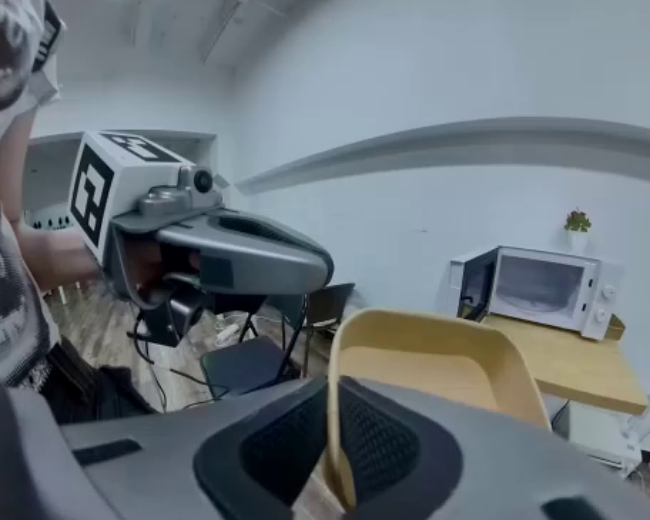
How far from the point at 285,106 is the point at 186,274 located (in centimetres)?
202.5

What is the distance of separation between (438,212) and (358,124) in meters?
0.689

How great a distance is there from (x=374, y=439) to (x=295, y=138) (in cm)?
187.2

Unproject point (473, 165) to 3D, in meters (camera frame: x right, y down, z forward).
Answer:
(0.713, -0.464, 0.871)

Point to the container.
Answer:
(438, 356)

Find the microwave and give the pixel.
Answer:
[542, 287]

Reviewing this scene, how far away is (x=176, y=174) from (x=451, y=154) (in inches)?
47.00

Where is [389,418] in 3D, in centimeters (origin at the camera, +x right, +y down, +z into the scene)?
(2.4, 5.9, 6.7)

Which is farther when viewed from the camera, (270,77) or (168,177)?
(270,77)

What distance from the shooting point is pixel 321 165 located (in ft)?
5.415

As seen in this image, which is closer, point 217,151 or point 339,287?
point 339,287

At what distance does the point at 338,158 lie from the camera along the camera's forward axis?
1.508 metres

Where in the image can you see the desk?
(579, 368)

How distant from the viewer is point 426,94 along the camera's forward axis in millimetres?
827

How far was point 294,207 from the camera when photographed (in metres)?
2.008

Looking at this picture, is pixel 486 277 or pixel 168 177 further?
pixel 486 277

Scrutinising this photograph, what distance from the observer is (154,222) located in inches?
4.72

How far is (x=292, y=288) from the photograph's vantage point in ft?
0.417

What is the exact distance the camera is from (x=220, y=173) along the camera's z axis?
8.591 feet

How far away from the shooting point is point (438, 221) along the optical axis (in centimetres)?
105.8
